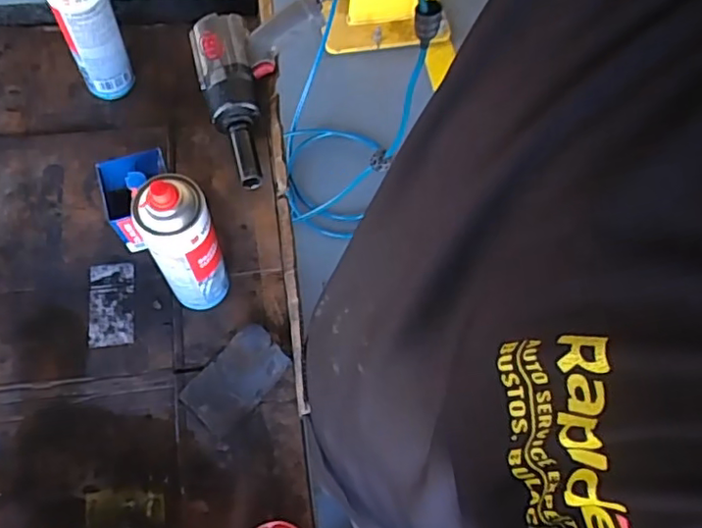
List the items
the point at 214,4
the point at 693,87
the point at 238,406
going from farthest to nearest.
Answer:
the point at 214,4 → the point at 238,406 → the point at 693,87

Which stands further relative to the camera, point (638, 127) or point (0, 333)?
point (0, 333)

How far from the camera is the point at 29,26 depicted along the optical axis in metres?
0.80

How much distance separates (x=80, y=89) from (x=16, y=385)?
16.02 inches

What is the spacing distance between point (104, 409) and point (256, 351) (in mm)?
175

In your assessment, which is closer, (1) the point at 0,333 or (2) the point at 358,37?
(1) the point at 0,333

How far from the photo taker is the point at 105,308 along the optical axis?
0.67 m

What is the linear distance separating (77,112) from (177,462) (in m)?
0.48

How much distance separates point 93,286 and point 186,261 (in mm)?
197

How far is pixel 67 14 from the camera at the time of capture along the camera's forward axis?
0.63 metres

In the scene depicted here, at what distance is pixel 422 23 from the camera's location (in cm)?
91.7

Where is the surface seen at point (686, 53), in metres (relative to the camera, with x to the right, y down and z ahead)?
(0.114, -0.072, 0.210)

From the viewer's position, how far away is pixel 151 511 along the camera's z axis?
23.21 inches

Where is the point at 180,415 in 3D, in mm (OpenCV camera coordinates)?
(-184, 163, 625)

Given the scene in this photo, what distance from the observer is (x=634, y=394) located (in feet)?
0.66

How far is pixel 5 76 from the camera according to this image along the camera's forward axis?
771 mm

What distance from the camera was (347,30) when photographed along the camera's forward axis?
6.239 feet

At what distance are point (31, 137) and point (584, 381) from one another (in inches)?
29.34

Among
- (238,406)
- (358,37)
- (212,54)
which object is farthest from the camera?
(358,37)

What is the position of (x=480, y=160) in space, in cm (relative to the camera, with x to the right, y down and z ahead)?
(6.1, -4.9, 28.6)

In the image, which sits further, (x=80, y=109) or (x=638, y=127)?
(x=80, y=109)

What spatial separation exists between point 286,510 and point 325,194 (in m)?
1.18

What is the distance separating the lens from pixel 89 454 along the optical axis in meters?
0.60
